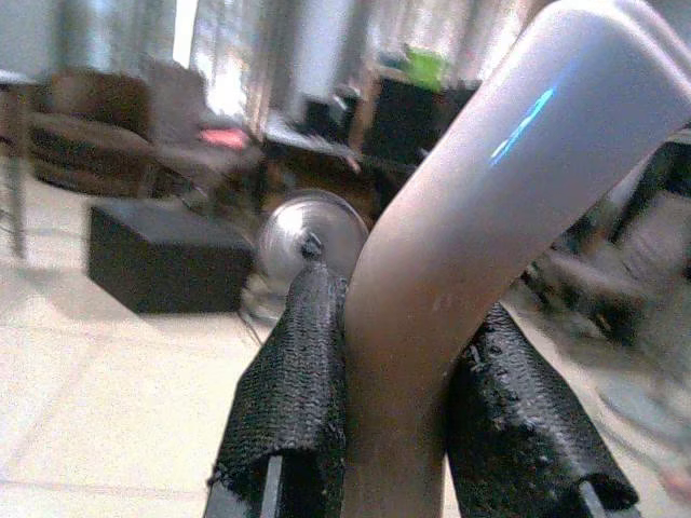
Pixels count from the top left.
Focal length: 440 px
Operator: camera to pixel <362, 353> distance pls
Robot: 0.07 m
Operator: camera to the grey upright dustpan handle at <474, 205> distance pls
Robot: 0.06 m
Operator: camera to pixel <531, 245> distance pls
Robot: 0.06 m
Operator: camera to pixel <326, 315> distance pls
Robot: 0.07 m
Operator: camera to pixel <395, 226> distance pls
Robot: 0.07 m
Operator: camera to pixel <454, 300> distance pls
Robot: 0.06 m
